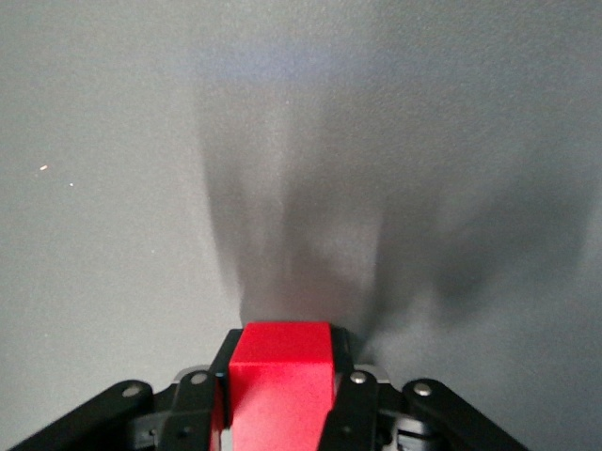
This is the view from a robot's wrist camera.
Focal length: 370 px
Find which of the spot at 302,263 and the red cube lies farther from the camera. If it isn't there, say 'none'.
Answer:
spot at 302,263
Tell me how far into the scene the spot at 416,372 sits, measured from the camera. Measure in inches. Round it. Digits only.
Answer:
6
